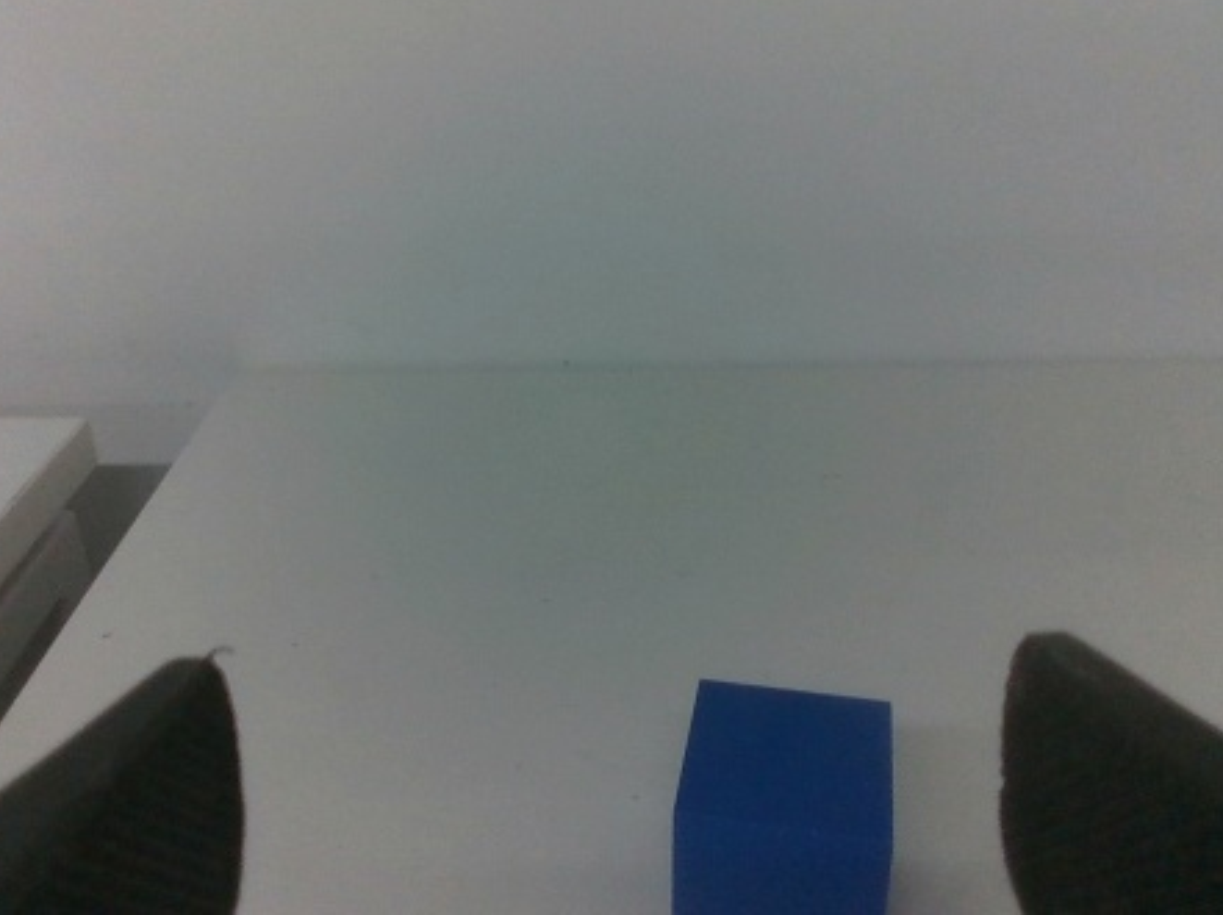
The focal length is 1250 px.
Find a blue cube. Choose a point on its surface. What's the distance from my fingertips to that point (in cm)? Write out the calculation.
Where the fingertips would meet: at (620, 743), depth ≈ 11.9 cm
Blue cube: at (786, 780), depth ≈ 29.8 cm
Forward = object depth - fingertip depth = 29.8 - 11.9 = 17.9 cm
Right of the fingertips ≈ 4.5 cm
Down from the fingertips ≈ 5.5 cm
Straight-line distance = √(forward² + right² + down²) = √(17.9² + 4.5² + 5.5²) = 19.3 cm
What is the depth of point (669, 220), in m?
0.604
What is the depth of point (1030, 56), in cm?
56.2
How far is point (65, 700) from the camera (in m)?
0.416
